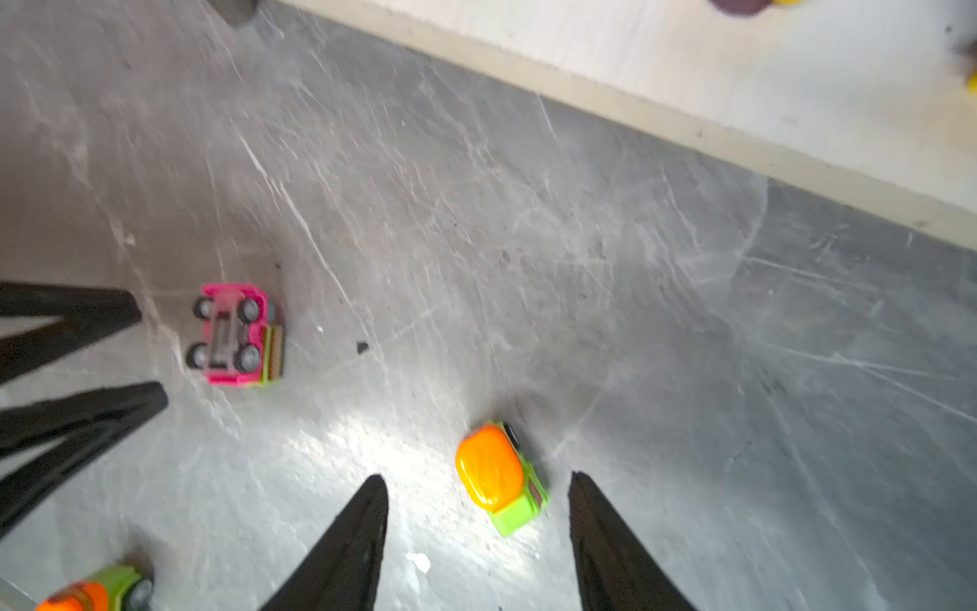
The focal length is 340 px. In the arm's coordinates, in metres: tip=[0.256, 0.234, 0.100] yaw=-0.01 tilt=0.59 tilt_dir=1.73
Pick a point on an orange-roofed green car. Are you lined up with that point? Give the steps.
Orange-roofed green car: at (499, 479)
Spot straight below the gripper: (487, 433)
Gap right in the picture ≈ 0.005 m
Gap up in the picture ≈ -0.017 m
Picture right, in the arm's axes = (cos(yaw), sin(yaw)) = (cos(-0.01), sin(-0.01)) = (1.000, -0.010)
Picture up, in the arm's axes = (-sin(yaw), cos(yaw)) = (0.010, 1.000)
Move = gap right * picture right + gap up * picture up = 0.005 * (1.000, -0.010) + (-0.017) * (0.010, 1.000) = (0.005, -0.017) m
Goal = tip + move = (0.256, 0.234) + (0.005, -0.017) = (0.261, 0.217) m
Length of the move = sqrt(0.005^2 + (-0.017)^2) = 0.018 m
Lined up (within 0.02 m)? 0.018 < 0.02, so yes
